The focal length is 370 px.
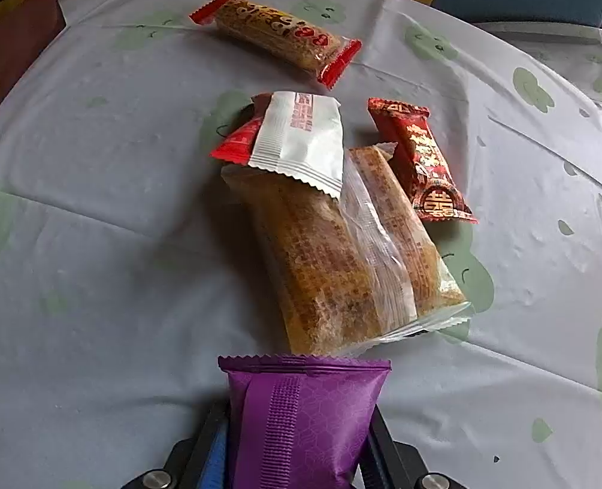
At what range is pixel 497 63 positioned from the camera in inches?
10.43

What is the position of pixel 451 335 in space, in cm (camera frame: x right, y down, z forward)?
(6.1, 3.5, 13.8)

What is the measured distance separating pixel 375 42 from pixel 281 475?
0.274m

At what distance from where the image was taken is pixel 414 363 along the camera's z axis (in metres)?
0.130

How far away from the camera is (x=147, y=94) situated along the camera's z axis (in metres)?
0.188

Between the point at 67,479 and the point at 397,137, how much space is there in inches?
8.03

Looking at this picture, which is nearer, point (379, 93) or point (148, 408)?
point (148, 408)

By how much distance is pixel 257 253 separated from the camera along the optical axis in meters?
0.145

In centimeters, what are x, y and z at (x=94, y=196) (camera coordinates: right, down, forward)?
(-9.4, -2.6, 15.0)

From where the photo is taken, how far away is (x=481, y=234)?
0.547 feet

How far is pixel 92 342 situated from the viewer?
11.8 centimetres

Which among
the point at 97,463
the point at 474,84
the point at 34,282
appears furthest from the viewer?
the point at 474,84

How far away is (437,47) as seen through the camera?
25.6 cm

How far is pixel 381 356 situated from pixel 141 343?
8.8 cm

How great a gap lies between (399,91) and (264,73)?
83 millimetres

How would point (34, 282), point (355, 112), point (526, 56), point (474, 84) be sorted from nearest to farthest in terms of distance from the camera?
point (34, 282)
point (355, 112)
point (474, 84)
point (526, 56)

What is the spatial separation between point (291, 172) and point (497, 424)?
12.5cm

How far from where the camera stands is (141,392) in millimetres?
112

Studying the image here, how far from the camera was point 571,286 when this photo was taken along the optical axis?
0.162 metres

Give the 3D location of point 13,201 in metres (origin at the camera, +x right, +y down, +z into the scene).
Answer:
(-0.143, -0.030, 0.144)

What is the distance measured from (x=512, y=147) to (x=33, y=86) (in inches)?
12.60

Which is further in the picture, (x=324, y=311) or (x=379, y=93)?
(x=379, y=93)

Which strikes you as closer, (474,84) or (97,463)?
(97,463)
